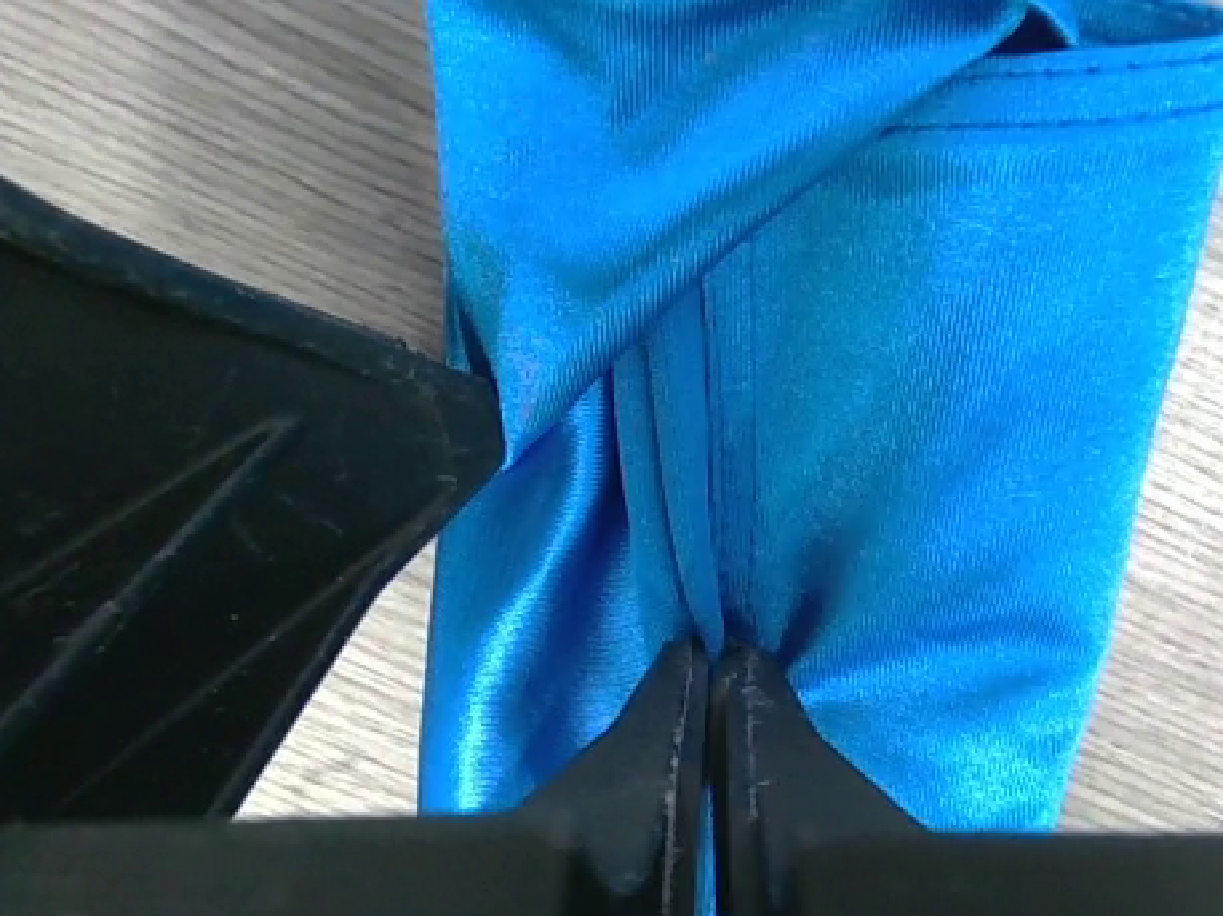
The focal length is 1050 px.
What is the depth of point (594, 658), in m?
0.144
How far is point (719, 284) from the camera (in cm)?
12.2
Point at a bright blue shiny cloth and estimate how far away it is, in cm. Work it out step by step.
Position in the image: (829, 209)
Endpoints: (454, 356), (1164, 379)
Size in pixels = sqrt((1164 - 454)**2 + (379 - 356)**2) = 710 px
Physical size ~ 8.6 cm
Depth = focal length * physical size / size in pixels = 1050 * 8.6 / 710 = 12.7 cm
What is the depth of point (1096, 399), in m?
0.122
